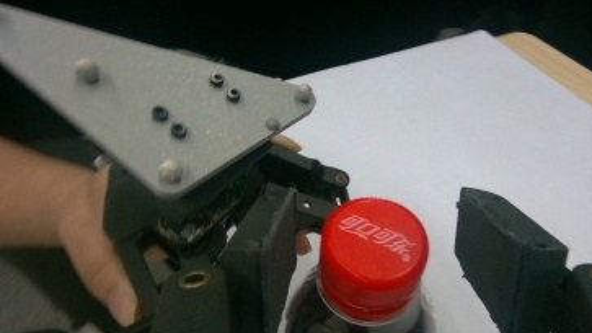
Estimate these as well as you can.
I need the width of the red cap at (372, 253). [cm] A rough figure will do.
Approximately 3 cm
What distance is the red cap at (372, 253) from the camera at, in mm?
Approximately 87 mm
